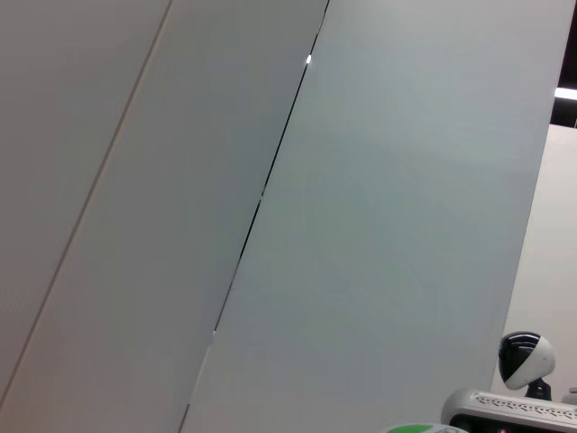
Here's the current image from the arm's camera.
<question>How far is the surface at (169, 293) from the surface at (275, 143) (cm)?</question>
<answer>32.5</answer>
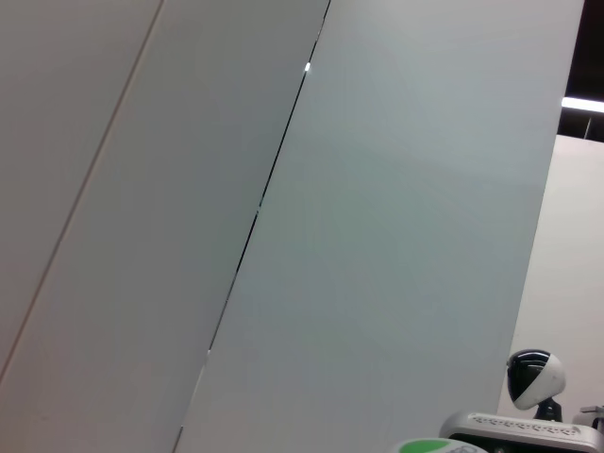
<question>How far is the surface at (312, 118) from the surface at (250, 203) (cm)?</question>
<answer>17.9</answer>
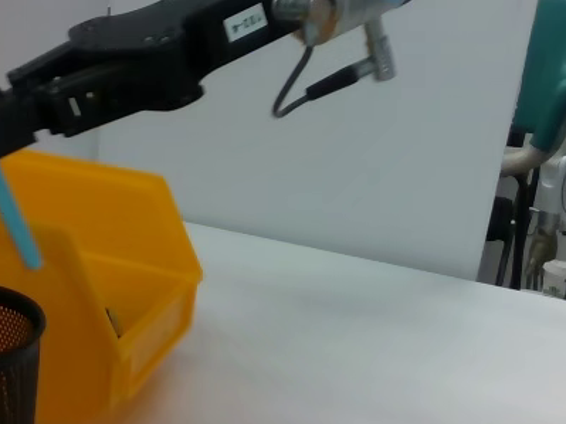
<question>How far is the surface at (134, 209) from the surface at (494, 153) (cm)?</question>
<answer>39.2</answer>
